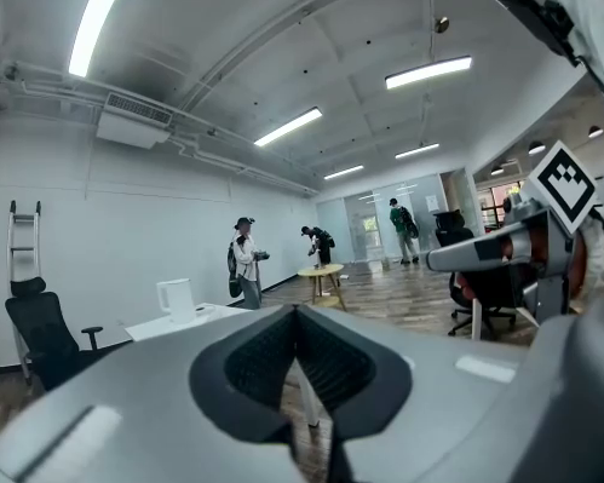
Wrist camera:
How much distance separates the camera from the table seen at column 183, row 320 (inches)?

33.7 in or so.

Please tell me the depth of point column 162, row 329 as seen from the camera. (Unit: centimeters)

77.5 cm, roughly.

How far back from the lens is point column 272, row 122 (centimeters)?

It's about 305.0 cm away.

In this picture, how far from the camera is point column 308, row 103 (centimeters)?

I'd estimate 266.4 cm.

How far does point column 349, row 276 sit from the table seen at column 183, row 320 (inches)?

145.0 in or so.

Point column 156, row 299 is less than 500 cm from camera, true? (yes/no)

yes

